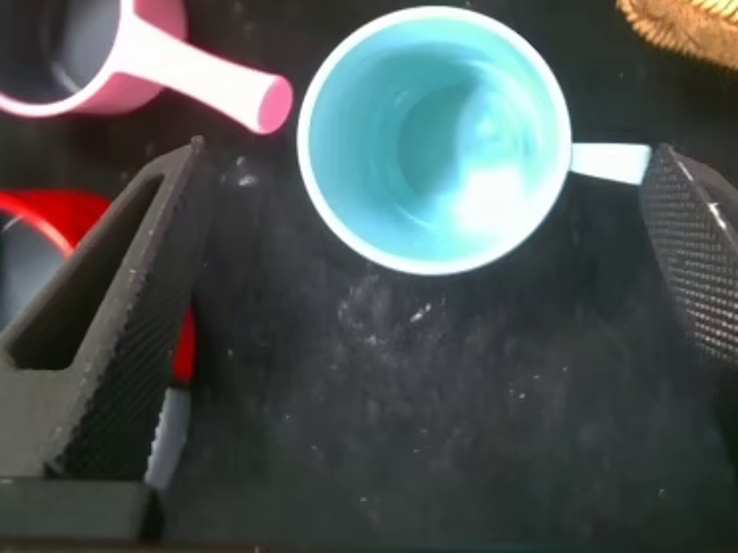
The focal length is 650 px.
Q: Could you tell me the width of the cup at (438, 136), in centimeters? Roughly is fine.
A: About 8 centimeters across.
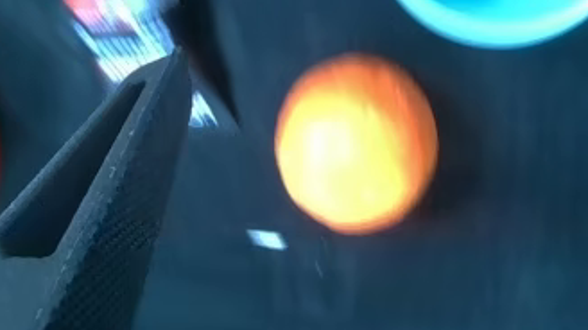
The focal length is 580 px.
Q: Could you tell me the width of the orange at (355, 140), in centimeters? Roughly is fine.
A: About 7 centimeters across.
